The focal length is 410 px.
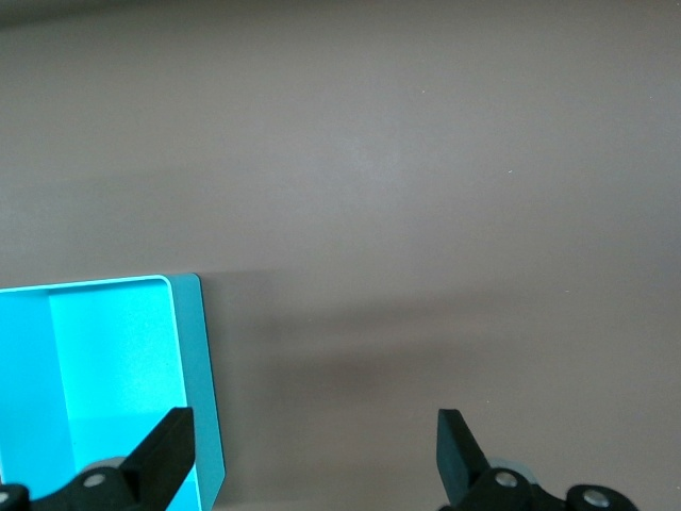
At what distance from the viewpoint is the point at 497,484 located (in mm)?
102

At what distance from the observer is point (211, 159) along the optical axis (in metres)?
0.547

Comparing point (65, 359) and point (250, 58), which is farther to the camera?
point (65, 359)

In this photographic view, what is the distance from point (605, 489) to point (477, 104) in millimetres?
507

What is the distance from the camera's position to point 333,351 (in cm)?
56.3

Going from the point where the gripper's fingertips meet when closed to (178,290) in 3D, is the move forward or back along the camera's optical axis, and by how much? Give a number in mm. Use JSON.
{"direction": "forward", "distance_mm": 311}

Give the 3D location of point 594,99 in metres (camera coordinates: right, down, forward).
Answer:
(0.315, -0.202, 0.515)

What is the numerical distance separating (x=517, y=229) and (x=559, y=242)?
5.6 centimetres

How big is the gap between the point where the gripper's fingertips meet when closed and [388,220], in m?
0.401

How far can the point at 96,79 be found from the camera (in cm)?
54.6

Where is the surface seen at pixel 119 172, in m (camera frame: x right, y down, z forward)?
(-0.304, -0.118, 0.556)

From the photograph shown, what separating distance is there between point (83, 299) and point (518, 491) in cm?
62.0

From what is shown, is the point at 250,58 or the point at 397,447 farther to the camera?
the point at 397,447

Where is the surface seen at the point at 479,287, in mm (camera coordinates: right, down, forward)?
(179, 37, 544)

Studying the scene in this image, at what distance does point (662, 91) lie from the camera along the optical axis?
20.06 inches

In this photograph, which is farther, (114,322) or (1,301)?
(114,322)

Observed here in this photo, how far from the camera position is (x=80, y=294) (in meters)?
0.569

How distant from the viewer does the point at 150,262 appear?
565 mm

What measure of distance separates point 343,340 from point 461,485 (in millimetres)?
445

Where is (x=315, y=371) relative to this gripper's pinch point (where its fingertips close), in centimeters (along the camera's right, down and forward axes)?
(-2.9, 9.0, 40.2)

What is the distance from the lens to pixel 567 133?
1.706 ft

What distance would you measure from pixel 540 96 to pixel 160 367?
0.620m

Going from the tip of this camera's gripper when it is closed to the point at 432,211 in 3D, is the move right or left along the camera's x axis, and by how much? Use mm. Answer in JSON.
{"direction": "right", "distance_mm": 126}

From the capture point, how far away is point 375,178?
0.538 m

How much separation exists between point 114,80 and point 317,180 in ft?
0.994
